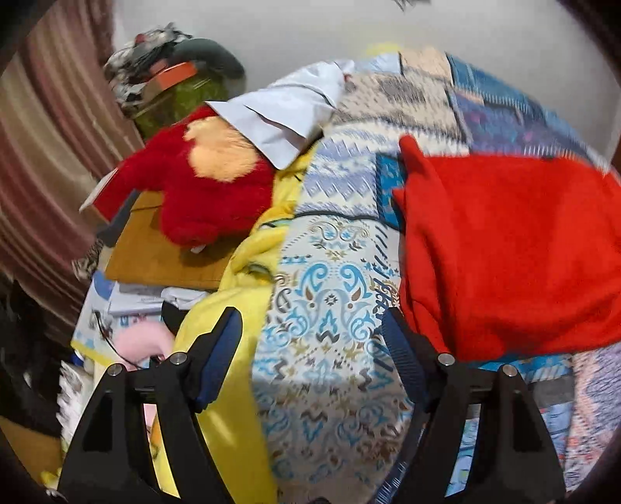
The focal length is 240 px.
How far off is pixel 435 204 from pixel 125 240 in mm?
506

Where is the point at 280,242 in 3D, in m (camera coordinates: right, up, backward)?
(-0.027, 0.006, -0.207)

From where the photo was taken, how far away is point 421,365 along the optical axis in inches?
2.73

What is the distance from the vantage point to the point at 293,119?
0.37 metres

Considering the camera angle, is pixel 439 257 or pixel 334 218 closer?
pixel 439 257

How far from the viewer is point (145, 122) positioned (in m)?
0.98

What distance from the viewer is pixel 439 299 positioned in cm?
14.2

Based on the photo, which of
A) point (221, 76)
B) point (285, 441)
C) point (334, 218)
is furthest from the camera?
point (221, 76)

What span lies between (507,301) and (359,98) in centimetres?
43.3

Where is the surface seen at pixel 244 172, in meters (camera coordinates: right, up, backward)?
(-0.092, 0.105, -0.308)

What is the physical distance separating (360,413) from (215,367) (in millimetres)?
96

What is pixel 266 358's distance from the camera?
0.463ft

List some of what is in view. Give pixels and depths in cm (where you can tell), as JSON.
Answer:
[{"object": "patterned blue-and-white bedspread", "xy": [334, 185], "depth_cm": 25.0}, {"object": "yellow blanket", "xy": [245, 375], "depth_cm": 13.2}, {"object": "large red garment", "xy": [505, 251]}, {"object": "wooden board", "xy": [163, 247], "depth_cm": 34.7}, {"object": "red plush toy", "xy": [210, 185], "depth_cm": 28.8}, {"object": "white cloth", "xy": [280, 116], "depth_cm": 36.9}]

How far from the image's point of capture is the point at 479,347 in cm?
11.8

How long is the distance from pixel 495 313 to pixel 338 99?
468mm

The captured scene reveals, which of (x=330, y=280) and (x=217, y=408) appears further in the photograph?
(x=330, y=280)

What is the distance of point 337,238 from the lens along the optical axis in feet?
0.63

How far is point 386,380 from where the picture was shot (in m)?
0.13
